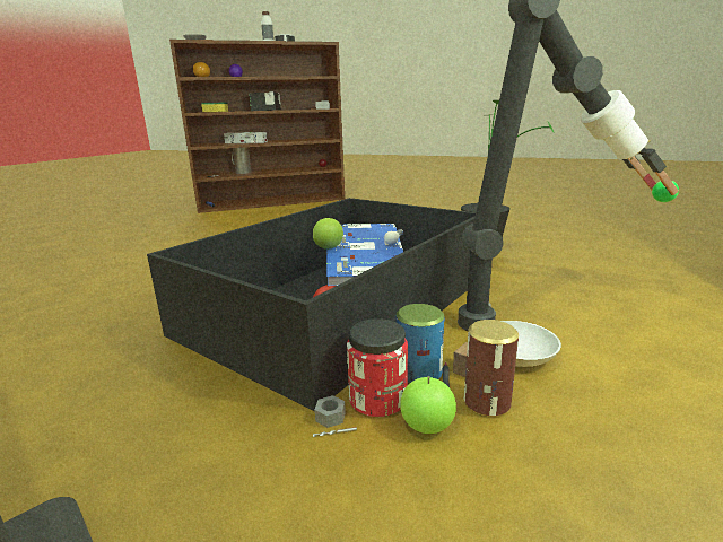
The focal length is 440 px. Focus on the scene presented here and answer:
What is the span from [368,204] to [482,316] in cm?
50.9

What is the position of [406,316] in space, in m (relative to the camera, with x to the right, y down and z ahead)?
(0.068, 0.069, 0.662)

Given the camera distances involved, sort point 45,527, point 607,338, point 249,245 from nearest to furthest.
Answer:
1. point 45,527
2. point 607,338
3. point 249,245

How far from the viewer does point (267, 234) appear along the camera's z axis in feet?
3.310

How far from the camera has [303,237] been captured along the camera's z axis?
1109 millimetres

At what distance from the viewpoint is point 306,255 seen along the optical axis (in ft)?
3.713

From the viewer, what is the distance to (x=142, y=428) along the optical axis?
60.6 centimetres

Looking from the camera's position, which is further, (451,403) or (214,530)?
(451,403)

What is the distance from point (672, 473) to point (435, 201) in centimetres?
158.1

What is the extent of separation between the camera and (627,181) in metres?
2.344

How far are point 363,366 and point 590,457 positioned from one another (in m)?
0.300

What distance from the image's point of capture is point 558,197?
200.5 centimetres

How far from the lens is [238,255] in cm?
95.5

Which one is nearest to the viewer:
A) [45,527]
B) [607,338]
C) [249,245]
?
[45,527]

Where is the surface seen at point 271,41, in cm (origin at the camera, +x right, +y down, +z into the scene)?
(-36.5, -93.5, 177.2)

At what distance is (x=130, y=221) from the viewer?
1.781 m

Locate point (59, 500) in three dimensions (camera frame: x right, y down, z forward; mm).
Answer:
(-335, 255, 484)

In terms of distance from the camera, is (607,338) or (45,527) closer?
(45,527)

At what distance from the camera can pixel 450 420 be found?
56.0 cm

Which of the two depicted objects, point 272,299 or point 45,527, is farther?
point 272,299

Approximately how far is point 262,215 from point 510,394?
1.433 meters

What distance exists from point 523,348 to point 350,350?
0.347m

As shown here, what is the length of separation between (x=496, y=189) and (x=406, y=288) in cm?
23.2
